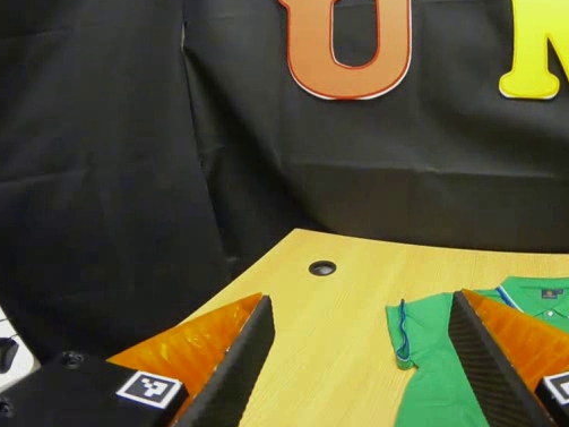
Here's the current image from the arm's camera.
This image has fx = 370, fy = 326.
The camera depth at the spot at [401, 147] is 66.4 cm.
Relative to the camera, the spot at [436, 384] sits at a depth of 38.4 cm.
The camera's distance to the spot at [352, 61] comes out to 64.9 cm.
From where the picture was taken, the spot at [287, 390] is about 41.2 cm away.
The spot at [118, 181] is at a depth of 75.7 cm.
Between the spot at [361, 247] and the spot at [476, 59], the one closer to the camera is the spot at [476, 59].
The spot at [287, 390] and the spot at [436, 384] sit about 18.3 cm from each other.
